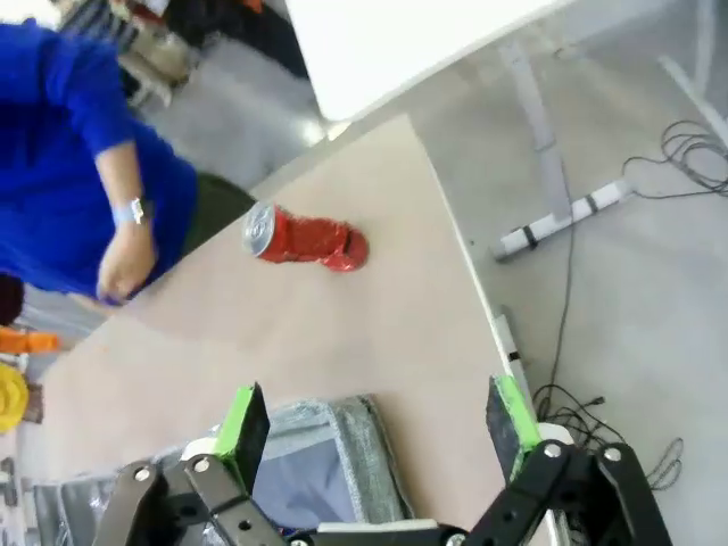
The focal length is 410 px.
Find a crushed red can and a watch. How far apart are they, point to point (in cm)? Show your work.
Crushed red can: pixel (279, 236), depth ≈ 34.5 cm
Watch: pixel (138, 211), depth ≈ 53.5 cm
Gap across the image ≈ 26.7 cm
Depth gap = 53.5 - 34.5 = 19.0 cm
Distance = √(gap across the image² + depth gap²) = √(26.7² + 19.0²) = 32.8 cm
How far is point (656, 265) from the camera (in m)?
0.952
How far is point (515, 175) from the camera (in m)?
1.263
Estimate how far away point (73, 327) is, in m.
1.779
